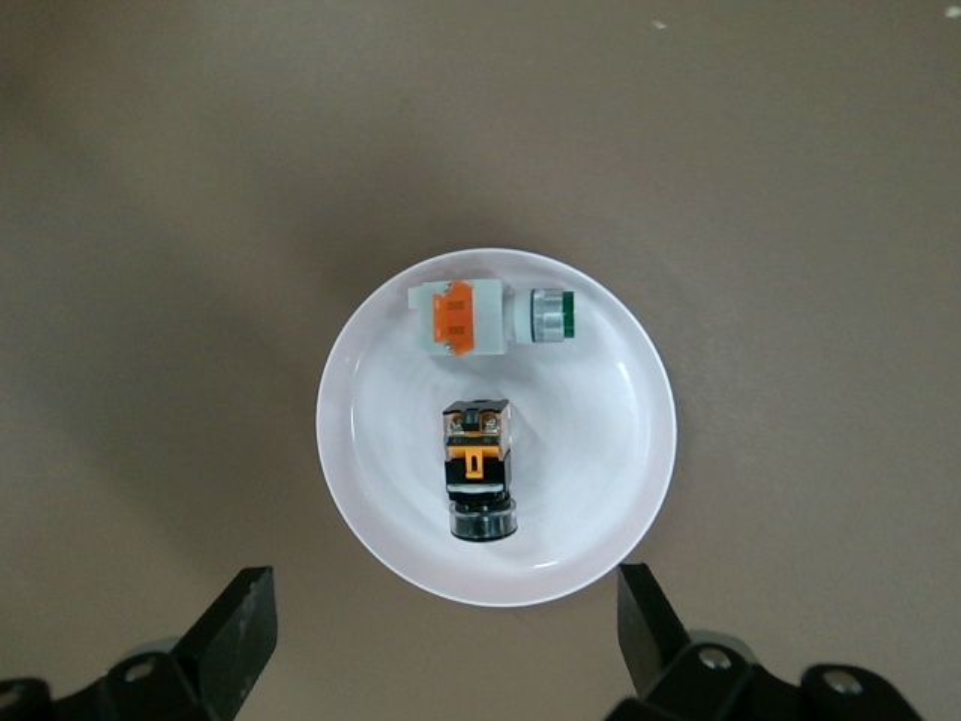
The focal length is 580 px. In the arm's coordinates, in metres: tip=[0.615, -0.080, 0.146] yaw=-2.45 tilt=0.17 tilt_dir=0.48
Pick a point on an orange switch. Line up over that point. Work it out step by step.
Orange switch: pixel (479, 469)
Going straight down, the gripper lands at: (500, 467)
Error right in the picture ≈ -0.010 m
Error up in the picture ≈ -0.001 m
Picture right, in the arm's axes = (cos(yaw), sin(yaw)) = (cos(-2.45), sin(-2.45)) = (-0.770, -0.638)
Picture up, in the arm's axes = (-sin(yaw), cos(yaw)) = (0.638, -0.770)
Move = error right × picture right + error up × picture up = -0.010 × (-0.770, -0.638) + (-0.001) × (0.638, -0.770) = (0.007, 0.007) m
Goal = tip + move = (0.615, -0.080) + (0.007, 0.007) = (0.622, -0.073) m
Distance to move = √(0.007² + 0.007²) = 0.010 m
Lined up before moving (within 0.02 m)? 0.010 < 0.02, so yes
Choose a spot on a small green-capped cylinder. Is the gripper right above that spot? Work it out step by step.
Small green-capped cylinder: pixel (551, 317)
Going straight down, the gripper lands at: (500, 467)
Error right in the picture ≈ 0.025 m
Error up in the picture ≈ 0.070 m
Picture right, in the arm's axes = (cos(yaw), sin(yaw)) = (cos(-2.45), sin(-2.45)) = (-0.770, -0.638)
Picture up, in the arm's axes = (-sin(yaw), cos(yaw)) = (0.638, -0.770)
Move = error right × picture right + error up × picture up = 0.025 × (-0.770, -0.638) + 0.070 × (0.638, -0.770) = (0.025, -0.070) m
Goal = tip + move = (0.615, -0.080) + (0.025, -0.070) = (0.640, -0.150) m
Distance to move = √(0.025² + (-0.070)²) = 0.074 m
Lined up (within 0.02 m)? 0.074 ≥ 0.02, so no
